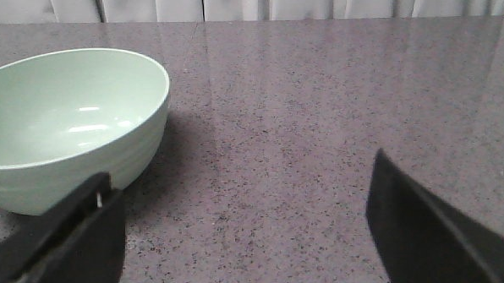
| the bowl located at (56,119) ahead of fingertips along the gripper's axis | 0.32 m. |
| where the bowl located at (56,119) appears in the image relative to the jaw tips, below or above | Above. |
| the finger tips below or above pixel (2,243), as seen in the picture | Above. |
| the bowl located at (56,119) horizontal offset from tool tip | Left 0.20 m. |
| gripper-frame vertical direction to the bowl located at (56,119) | Down. |
